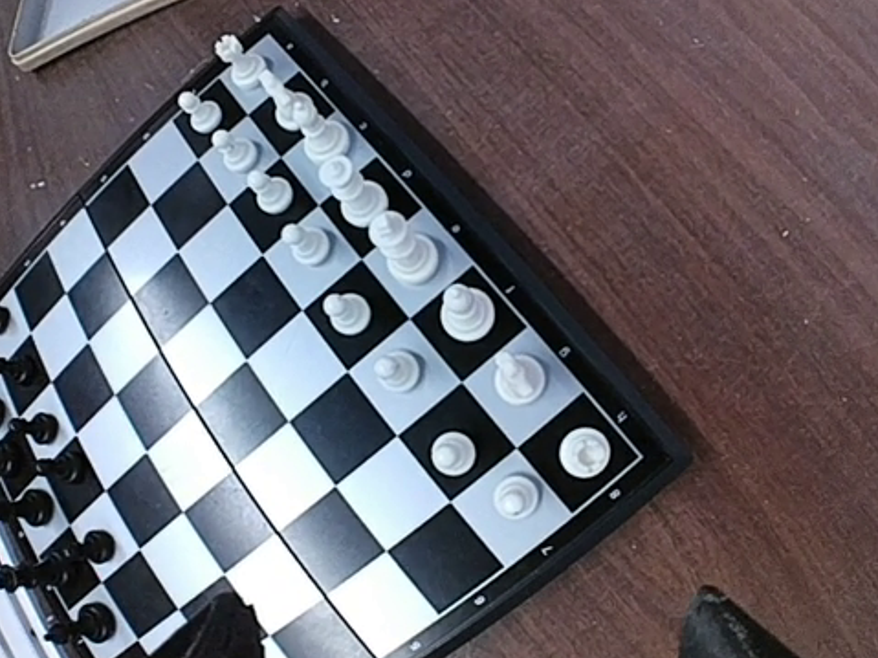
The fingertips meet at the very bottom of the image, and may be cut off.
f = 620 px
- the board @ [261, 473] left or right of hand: left
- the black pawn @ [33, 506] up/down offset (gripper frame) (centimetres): 10 down
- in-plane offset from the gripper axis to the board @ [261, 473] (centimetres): 8 left, 7 down
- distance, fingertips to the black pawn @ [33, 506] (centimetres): 25
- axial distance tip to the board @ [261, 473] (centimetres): 12
